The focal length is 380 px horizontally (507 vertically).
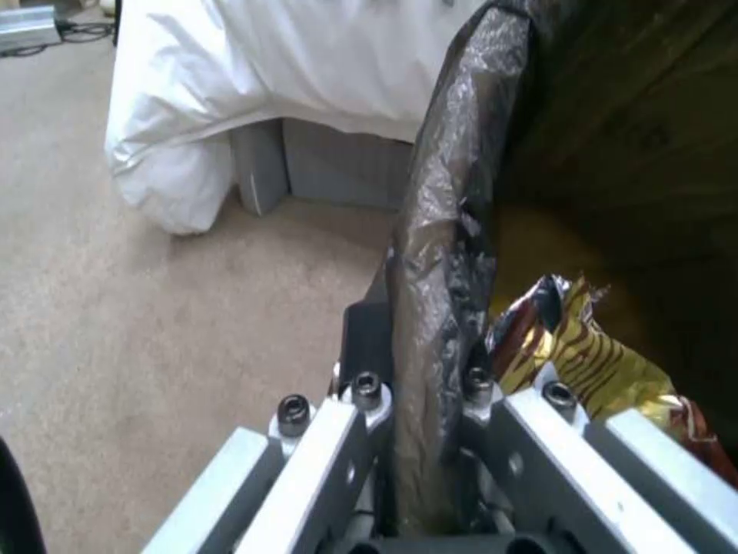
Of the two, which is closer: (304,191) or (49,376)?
(49,376)

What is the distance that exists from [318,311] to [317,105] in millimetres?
272

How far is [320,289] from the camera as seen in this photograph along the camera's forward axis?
2.389 ft

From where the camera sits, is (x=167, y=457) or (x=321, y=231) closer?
(x=167, y=457)

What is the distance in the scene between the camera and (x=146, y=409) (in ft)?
1.94

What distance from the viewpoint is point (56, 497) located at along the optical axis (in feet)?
1.70

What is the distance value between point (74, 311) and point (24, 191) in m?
0.36

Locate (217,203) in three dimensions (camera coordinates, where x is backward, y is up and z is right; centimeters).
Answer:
(-78.5, 11.7, -31.4)

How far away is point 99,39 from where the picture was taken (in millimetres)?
1285

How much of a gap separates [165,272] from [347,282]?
0.36m

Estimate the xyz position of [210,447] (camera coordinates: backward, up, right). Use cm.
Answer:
(-55.9, -19.0, -23.6)

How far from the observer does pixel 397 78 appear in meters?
0.54

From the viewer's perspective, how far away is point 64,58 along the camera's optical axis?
1.20m

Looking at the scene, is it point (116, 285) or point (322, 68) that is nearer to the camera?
point (322, 68)

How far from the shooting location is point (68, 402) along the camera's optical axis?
1.947 feet

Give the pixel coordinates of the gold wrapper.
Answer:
[592, 362]

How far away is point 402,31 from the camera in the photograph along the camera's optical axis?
504mm

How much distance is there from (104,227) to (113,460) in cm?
42.9
